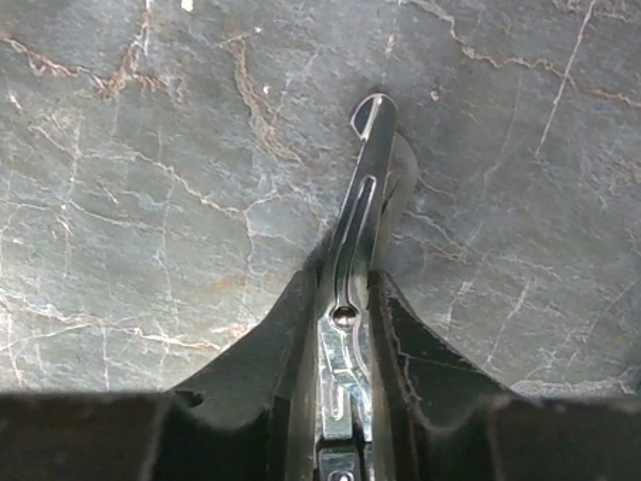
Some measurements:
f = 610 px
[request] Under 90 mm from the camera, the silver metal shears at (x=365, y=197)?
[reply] no
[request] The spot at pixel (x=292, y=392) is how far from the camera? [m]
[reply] 0.079 m
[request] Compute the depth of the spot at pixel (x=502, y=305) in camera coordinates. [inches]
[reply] 6.1 in
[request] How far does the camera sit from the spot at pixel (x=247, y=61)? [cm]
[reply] 12.8 cm
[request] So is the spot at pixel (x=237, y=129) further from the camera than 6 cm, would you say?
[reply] yes
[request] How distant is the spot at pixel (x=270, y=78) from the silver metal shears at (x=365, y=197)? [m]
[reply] 0.034 m
